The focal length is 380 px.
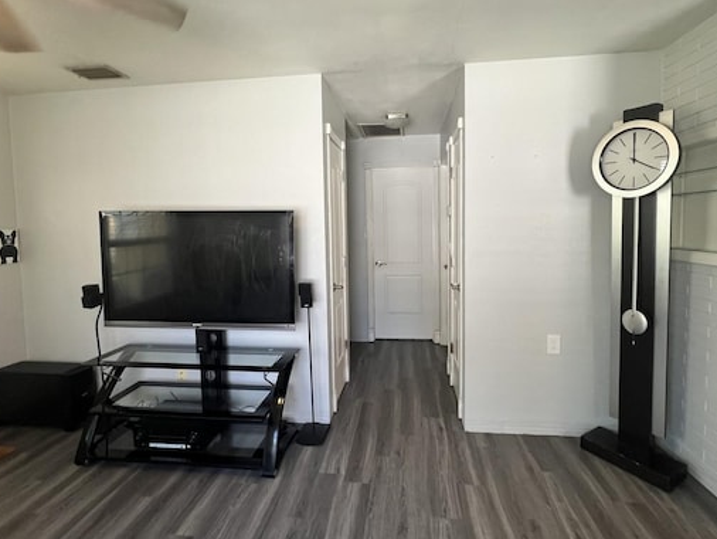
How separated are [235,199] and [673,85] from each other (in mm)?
2819

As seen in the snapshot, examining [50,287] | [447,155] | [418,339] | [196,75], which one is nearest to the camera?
[196,75]

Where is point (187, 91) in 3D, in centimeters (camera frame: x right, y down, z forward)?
(-120, -126, 259)

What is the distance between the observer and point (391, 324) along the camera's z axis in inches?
181

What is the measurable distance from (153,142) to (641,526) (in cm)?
360

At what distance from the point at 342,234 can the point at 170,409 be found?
1.72m

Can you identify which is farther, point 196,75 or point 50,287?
point 50,287

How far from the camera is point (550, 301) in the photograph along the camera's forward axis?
2.41 meters

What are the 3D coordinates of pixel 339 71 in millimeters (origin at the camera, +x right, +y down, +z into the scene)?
(-125, -1321, 2420)

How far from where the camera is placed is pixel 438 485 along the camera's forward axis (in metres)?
2.10

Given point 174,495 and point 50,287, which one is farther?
point 50,287

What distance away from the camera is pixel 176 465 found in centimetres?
233

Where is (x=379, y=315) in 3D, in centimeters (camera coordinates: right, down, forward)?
(26, 54, 460)

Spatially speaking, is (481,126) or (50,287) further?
(50,287)

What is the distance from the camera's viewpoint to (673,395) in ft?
7.22

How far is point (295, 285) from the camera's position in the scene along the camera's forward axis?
8.22ft

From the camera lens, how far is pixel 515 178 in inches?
93.2

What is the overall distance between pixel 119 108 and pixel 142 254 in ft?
3.68

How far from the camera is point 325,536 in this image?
5.87 ft

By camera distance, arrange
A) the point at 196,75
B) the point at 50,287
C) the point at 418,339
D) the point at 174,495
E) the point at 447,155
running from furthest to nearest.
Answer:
the point at 418,339, the point at 447,155, the point at 50,287, the point at 196,75, the point at 174,495

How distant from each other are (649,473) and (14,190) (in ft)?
15.1

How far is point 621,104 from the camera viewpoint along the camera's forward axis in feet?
7.25

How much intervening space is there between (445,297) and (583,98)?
2.48 meters
